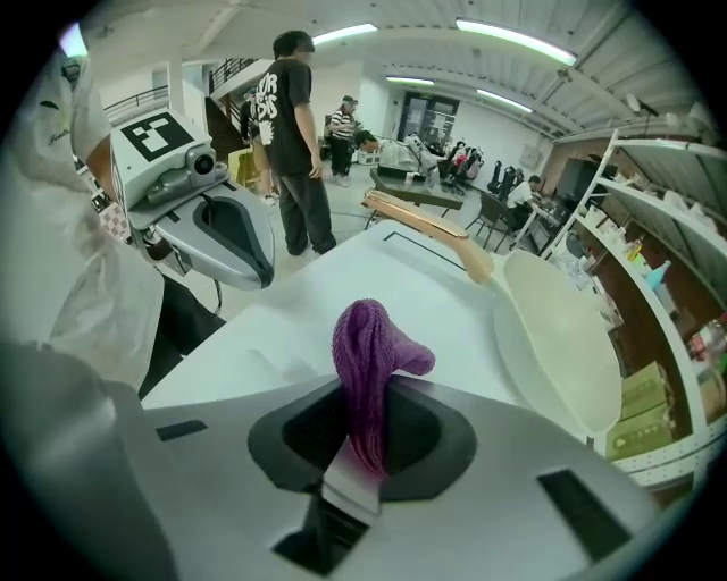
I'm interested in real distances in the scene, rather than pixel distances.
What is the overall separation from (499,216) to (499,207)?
99mm

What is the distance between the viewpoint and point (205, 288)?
1.125 meters

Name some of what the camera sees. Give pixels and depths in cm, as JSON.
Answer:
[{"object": "purple cloth", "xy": [370, 360], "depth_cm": 8.8}]

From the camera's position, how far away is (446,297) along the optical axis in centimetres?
27.0

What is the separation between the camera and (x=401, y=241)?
36.2 centimetres

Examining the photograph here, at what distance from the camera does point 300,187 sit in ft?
3.336

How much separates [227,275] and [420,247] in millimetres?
343

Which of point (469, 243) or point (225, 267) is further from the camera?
point (469, 243)

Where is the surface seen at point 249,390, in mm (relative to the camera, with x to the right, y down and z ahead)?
(-122, 106, 147)

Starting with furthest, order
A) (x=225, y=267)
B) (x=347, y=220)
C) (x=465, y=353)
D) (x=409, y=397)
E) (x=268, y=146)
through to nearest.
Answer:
(x=347, y=220) → (x=268, y=146) → (x=465, y=353) → (x=225, y=267) → (x=409, y=397)

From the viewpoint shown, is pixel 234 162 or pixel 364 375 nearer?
pixel 364 375

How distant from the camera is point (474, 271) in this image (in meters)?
0.191

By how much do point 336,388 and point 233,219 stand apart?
16.5cm

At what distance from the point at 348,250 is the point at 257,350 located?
0.225m

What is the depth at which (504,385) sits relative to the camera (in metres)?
0.178

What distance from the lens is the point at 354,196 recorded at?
8.236 feet

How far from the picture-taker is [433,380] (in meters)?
0.181

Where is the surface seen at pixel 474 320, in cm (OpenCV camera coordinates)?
(17.5, 4.8, 24.5)
